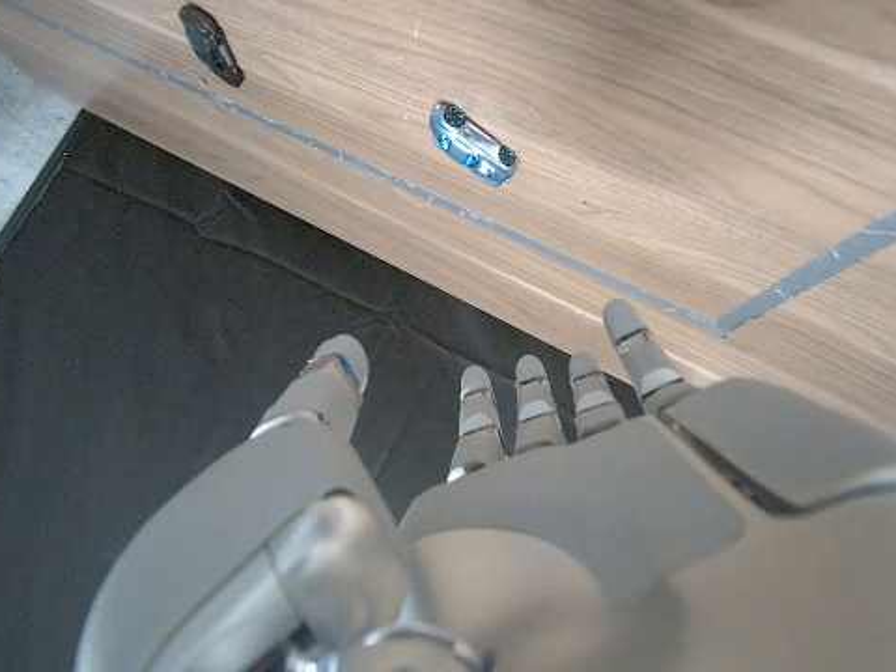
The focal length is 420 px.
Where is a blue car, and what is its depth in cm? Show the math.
Pixel: (467, 142)
Edge pixels: (432, 114), (511, 176)
Apparent size = √((511 - 432)² + (176 - 114)²) = 100 px
Real size ≈ 7.1 cm
Depth = focal length × real size / apparent size = 420 × 7.1 / 100 = 29.8 cm
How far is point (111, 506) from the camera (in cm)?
67.2
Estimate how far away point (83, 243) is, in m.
0.81
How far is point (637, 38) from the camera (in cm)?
20.0
